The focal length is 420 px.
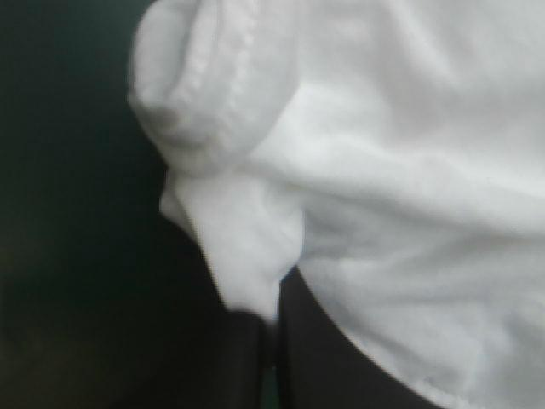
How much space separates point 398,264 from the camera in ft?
0.360

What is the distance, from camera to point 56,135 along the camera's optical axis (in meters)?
0.111

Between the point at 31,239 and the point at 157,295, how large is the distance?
0.119 feet

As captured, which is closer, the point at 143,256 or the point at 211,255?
the point at 211,255

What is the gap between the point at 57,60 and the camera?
11.0 centimetres

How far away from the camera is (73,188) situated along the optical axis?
0.370 feet

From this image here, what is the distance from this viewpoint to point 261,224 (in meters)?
0.092

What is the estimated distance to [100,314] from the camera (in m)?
0.116

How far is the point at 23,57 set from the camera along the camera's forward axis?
108 millimetres

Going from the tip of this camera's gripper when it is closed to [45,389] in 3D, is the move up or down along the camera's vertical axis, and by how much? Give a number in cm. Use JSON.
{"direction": "down", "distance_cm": 2.4}

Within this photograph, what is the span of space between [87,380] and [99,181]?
55 millimetres

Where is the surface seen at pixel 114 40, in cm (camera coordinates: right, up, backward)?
(-4.1, 3.8, -11.2)

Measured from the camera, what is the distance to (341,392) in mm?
62

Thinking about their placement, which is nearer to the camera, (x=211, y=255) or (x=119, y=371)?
(x=211, y=255)

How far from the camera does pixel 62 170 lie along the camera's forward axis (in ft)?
0.367

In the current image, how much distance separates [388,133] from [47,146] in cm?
8.7

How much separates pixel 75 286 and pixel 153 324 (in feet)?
0.077

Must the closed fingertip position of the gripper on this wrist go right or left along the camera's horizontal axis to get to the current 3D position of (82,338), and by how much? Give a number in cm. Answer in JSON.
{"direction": "left", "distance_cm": 5.3}

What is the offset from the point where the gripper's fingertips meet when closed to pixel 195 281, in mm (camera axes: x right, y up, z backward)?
(-23, 3, -1)

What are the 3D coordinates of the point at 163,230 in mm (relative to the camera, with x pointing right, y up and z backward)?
(-30, -13, -118)

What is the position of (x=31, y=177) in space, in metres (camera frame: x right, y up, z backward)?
(-0.062, 0.002, -0.111)

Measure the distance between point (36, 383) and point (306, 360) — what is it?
0.085 m

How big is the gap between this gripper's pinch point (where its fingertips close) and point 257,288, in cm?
2.9
